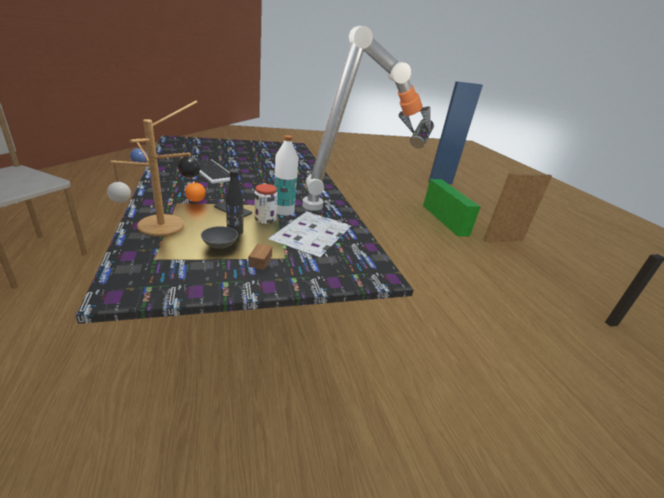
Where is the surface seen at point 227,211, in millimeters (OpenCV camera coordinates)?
(-363, -131, 1240)

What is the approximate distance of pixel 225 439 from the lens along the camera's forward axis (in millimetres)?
1295

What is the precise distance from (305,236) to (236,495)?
34.83 inches

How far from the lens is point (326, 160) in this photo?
146.2 centimetres

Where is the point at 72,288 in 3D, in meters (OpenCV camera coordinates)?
(-1.368, 0.208, 1.880)

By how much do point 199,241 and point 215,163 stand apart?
78.7cm

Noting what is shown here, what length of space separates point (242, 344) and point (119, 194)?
2.870ft

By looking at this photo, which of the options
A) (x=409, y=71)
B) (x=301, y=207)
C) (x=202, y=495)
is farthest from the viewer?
(x=301, y=207)

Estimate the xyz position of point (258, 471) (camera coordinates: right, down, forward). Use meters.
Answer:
(-0.250, 0.759, 1.214)

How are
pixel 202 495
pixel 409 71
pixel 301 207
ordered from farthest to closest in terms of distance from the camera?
pixel 301 207 → pixel 409 71 → pixel 202 495

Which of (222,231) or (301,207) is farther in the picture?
(301,207)

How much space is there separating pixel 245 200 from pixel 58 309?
1098mm

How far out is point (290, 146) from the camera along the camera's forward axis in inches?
53.46

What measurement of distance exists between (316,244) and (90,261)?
158.1 centimetres

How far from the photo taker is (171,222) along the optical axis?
50.46 inches

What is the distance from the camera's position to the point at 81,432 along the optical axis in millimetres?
1255

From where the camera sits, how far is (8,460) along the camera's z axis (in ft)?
3.778

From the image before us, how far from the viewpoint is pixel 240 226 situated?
50.20 inches

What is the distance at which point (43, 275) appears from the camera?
6.371 feet

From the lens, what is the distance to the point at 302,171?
6.505 ft

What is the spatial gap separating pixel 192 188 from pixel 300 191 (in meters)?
0.506
